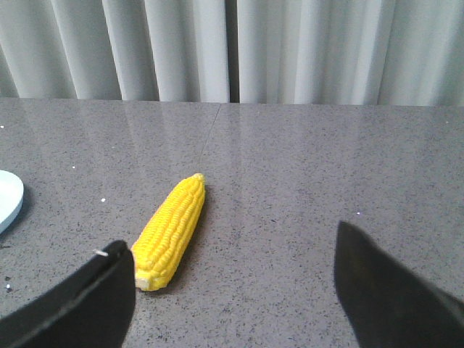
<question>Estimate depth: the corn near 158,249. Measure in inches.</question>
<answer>Estimated at 13.5 in.</answer>
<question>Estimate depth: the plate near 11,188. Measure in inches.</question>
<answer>Estimated at 19.1 in.</answer>
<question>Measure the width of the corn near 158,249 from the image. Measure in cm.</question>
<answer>About 4.7 cm across.</answer>
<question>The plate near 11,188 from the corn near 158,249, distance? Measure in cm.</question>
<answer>It's about 27.1 cm.</answer>
